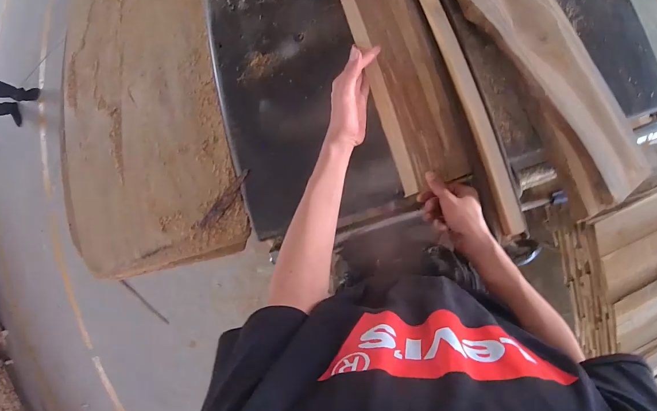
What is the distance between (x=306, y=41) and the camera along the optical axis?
1.969 ft

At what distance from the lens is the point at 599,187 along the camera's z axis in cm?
46.5

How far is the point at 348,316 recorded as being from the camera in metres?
0.375

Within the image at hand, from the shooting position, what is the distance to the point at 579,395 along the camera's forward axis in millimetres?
196

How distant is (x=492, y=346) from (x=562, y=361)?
0.235ft

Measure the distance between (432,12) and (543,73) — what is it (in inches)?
8.37

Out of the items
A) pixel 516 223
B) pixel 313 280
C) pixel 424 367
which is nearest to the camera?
pixel 424 367

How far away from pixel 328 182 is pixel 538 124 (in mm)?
363

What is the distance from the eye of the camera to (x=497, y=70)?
1.712 feet

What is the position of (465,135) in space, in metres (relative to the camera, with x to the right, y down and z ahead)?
(0.218, -0.111, 0.528)

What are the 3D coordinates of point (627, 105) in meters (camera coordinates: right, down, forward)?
(0.545, -0.177, 0.458)

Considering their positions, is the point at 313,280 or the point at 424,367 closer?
the point at 424,367

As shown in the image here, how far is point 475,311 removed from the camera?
363mm

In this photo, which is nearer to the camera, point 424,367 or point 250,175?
point 424,367

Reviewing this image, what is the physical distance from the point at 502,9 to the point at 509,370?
54.0cm

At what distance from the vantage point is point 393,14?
534 millimetres

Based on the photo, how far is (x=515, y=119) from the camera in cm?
52.4

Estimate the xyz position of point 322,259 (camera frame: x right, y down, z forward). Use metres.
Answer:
(-0.009, 0.069, 0.454)

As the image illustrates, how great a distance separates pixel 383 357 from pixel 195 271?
143.1 cm

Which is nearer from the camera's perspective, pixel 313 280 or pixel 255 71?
pixel 313 280

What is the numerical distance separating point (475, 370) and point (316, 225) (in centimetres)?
27.8

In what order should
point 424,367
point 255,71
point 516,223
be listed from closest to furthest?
1. point 424,367
2. point 516,223
3. point 255,71

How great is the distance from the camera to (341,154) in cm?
48.8
